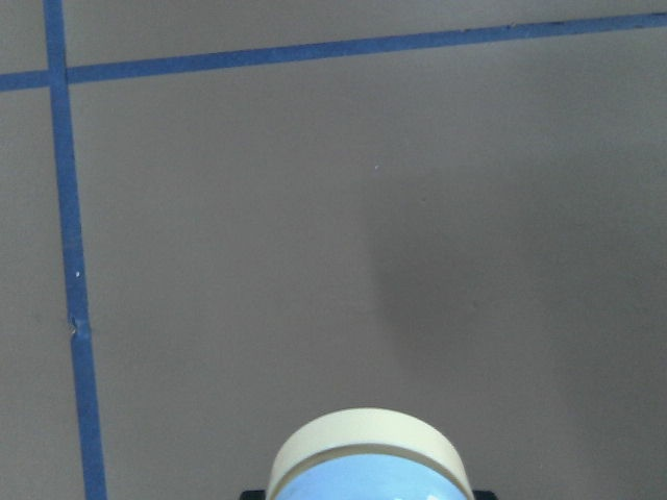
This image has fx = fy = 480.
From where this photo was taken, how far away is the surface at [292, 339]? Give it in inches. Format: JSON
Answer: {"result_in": 10.2}
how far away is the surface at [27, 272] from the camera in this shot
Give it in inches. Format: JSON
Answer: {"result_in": 9.8}
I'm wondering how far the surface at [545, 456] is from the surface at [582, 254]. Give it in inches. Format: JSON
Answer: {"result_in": 4.6}
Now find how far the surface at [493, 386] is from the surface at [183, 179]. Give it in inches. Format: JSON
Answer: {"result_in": 8.1}
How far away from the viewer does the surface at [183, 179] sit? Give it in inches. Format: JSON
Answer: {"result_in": 10.5}
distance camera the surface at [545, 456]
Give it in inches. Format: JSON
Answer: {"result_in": 10.5}
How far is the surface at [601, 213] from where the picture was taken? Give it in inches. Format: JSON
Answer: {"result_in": 11.6}
